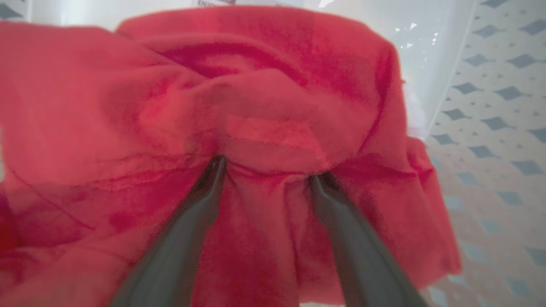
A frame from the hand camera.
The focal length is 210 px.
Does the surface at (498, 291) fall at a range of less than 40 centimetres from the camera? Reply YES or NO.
YES
